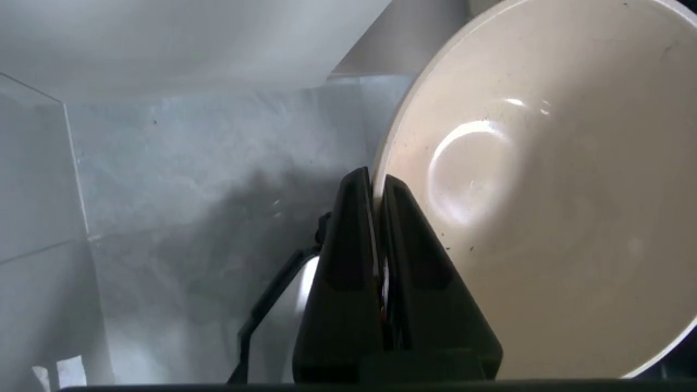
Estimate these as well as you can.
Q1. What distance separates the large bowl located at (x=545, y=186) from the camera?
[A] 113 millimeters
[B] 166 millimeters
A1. B

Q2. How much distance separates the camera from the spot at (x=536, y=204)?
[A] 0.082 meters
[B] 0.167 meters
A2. B

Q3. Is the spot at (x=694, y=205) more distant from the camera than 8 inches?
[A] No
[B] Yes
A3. A

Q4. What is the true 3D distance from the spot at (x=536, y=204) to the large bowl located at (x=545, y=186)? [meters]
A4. 0.009 meters

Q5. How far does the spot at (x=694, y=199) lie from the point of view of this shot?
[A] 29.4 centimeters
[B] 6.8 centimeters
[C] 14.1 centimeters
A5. C

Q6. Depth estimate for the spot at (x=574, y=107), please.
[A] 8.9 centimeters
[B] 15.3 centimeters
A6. B

